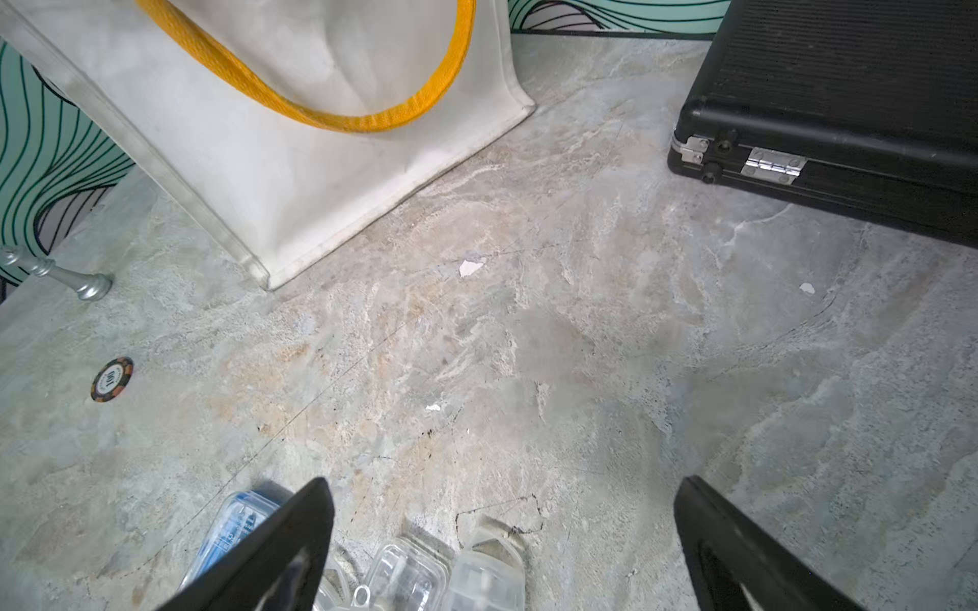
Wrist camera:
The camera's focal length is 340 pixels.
* **gap fingertips the black hard case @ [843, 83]:** 32.2 cm
* **distance, fingertips to the poker chip:** 43.0 cm
